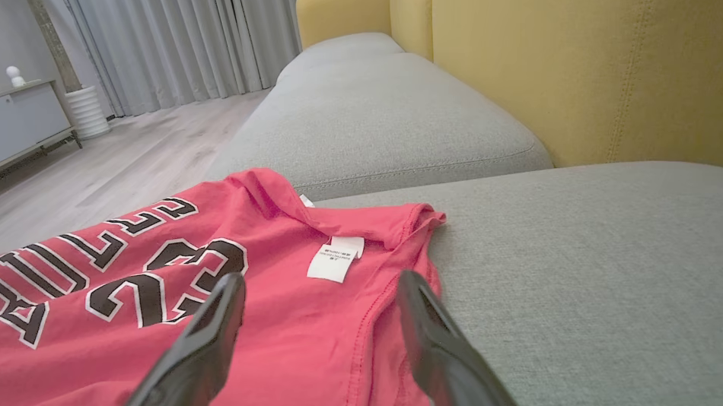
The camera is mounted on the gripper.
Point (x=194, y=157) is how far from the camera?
1947 mm.
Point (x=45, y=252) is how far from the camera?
226 mm.
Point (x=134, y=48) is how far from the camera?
3320 mm.
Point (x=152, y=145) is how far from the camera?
2309 mm.
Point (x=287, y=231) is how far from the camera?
285 mm.
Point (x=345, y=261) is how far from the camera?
248 mm.
